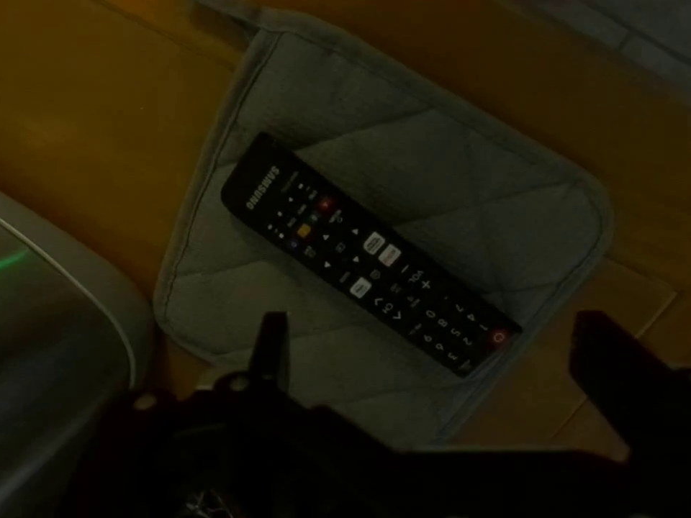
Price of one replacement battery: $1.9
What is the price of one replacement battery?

$1.9

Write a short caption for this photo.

A Samsung remote lies on a grey quilted pad, seen from above in dim light.

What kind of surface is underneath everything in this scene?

It is a brownish-orange surface that looks like wood.

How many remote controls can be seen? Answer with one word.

One

Distance, the black remote located at x=366, y=252 to the spot at pixel x=13, y=187 in m?

~0.207 m.

Estimate the camera's range to the black remote located at x=366, y=252. I need it in m.

~0.268 m.

